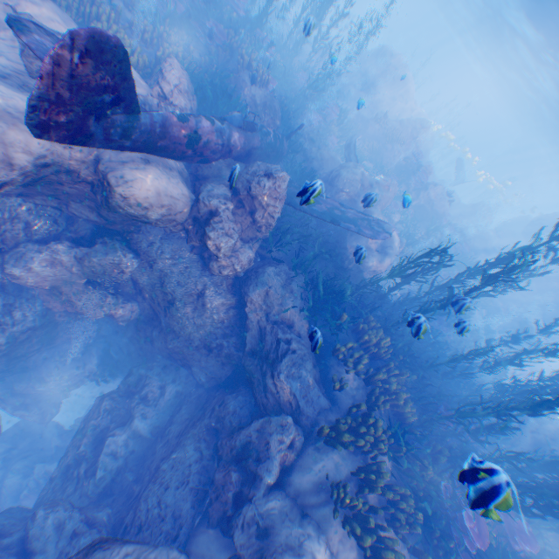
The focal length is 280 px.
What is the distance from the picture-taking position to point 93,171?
6.62 meters

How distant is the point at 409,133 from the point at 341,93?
8.27 meters

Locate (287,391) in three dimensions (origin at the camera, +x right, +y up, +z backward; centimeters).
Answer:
(23, -311, -775)

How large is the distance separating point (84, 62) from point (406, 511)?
11.3 metres

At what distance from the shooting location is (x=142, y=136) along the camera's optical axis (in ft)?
19.3

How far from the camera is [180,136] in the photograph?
6.75 metres

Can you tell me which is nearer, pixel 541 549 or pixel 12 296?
pixel 12 296

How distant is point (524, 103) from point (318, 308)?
159 ft

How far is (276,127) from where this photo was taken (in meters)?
14.2

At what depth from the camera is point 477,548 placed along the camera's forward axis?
7.83 m

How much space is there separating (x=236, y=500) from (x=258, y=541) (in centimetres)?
109

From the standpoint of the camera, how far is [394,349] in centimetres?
1038

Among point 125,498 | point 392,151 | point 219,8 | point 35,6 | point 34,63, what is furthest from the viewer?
point 392,151

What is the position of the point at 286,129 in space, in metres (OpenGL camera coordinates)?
(0.43, 8.76, -16.34)

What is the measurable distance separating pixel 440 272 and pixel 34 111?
2081cm

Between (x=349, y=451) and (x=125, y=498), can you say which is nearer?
(x=349, y=451)

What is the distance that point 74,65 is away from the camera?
3.95 metres

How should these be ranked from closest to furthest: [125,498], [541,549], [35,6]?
[35,6], [125,498], [541,549]

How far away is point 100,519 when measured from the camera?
7457 millimetres

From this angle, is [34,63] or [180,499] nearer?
[34,63]

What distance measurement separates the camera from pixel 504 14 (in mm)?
23891

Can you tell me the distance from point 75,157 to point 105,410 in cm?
833

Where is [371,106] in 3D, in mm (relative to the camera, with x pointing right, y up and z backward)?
(8376, 15680, -25406)
